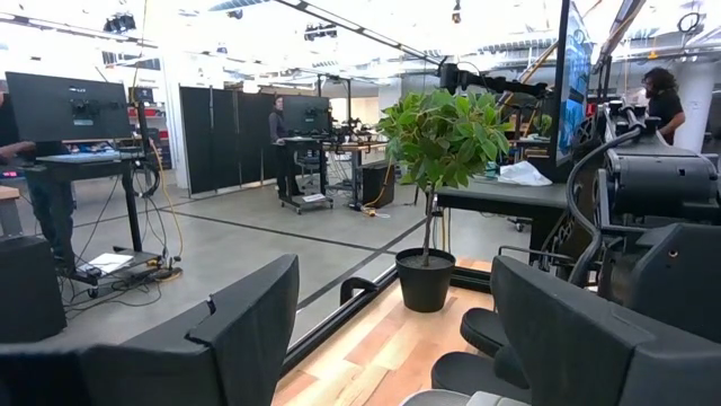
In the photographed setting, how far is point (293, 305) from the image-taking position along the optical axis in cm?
9.8

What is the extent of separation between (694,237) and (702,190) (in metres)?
0.086

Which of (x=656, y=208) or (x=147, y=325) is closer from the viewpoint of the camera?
(x=656, y=208)

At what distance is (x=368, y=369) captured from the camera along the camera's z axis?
0.560 meters

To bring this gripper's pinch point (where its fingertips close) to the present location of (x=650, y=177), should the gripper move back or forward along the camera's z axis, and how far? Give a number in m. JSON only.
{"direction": "forward", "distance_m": 0.156}

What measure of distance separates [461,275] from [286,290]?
81.9 cm

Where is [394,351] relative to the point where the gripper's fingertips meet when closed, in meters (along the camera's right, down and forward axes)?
(0.041, 0.219, 0.492)

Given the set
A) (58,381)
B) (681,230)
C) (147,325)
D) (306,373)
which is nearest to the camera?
(58,381)

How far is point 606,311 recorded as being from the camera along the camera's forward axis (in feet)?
0.231

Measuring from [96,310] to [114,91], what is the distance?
1.822 metres

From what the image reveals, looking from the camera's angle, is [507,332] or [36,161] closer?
[507,332]

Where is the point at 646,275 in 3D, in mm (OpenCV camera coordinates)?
(160, 39, 204)

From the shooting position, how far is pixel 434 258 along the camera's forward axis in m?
0.781

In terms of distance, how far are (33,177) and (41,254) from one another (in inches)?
39.81

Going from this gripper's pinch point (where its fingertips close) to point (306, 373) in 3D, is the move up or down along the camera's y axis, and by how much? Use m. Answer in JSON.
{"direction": "down", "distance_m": 0.236}

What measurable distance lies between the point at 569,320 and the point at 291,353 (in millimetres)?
573

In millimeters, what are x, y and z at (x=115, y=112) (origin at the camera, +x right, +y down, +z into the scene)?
(-2148, -818, 3125)

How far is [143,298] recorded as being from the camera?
296.8 centimetres

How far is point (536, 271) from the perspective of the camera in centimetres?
9.1

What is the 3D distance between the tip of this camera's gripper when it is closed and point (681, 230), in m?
0.189

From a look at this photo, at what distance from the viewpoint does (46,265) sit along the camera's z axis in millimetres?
2451

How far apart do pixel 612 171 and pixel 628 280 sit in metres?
0.103

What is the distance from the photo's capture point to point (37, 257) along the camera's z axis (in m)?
2.401

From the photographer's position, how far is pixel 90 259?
3.539 meters

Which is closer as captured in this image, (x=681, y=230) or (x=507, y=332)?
(x=507, y=332)

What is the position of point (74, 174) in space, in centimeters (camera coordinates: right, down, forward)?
(-233.6, -26.4, 291.9)

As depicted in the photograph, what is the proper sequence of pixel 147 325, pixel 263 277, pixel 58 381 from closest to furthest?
pixel 58 381 → pixel 263 277 → pixel 147 325
